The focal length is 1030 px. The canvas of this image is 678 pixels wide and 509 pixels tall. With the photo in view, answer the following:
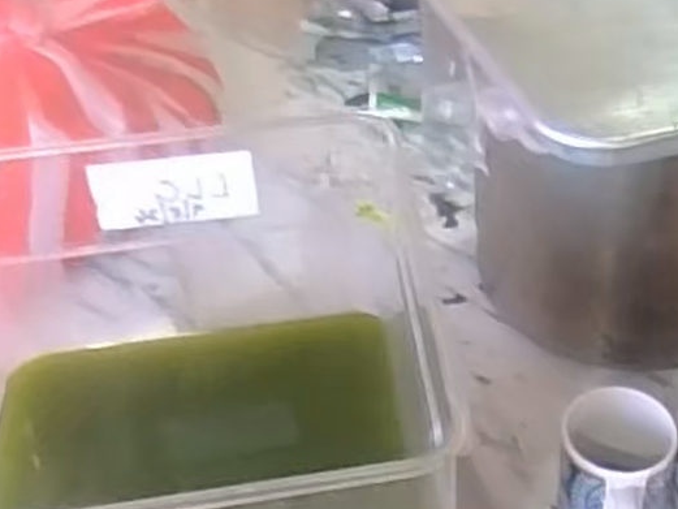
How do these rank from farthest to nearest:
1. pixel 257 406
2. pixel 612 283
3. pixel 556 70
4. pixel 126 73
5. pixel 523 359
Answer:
pixel 126 73
pixel 523 359
pixel 612 283
pixel 257 406
pixel 556 70

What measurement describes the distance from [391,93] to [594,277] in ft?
1.62

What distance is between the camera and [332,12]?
4.376 ft

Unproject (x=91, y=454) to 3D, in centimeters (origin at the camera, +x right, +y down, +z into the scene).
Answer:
(-17.1, 14.0, 75.2)

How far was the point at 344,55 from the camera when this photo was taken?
4.362 ft

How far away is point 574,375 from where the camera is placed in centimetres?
89.1

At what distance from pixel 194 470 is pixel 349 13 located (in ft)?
2.44

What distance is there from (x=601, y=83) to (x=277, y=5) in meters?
0.89

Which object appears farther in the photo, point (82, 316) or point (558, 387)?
point (82, 316)

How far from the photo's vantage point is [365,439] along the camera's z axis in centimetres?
73.1

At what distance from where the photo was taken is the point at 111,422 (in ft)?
2.46

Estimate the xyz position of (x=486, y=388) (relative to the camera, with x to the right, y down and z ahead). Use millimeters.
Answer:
(126, 114, 876)

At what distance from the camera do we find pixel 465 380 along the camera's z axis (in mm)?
890

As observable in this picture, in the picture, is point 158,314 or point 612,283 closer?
point 612,283

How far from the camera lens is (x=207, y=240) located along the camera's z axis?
1.03 m

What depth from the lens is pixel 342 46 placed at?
1.34 meters

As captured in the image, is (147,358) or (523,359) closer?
(147,358)

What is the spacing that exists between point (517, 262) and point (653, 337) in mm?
131

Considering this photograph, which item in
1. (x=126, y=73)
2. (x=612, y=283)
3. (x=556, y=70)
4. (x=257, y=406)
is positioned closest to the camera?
(x=556, y=70)

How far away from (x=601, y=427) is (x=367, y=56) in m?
0.73

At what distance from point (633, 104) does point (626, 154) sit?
0.08m

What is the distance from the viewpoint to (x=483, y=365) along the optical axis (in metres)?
0.90

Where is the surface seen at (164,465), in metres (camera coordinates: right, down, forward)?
(-0.123, 0.151, 0.766)
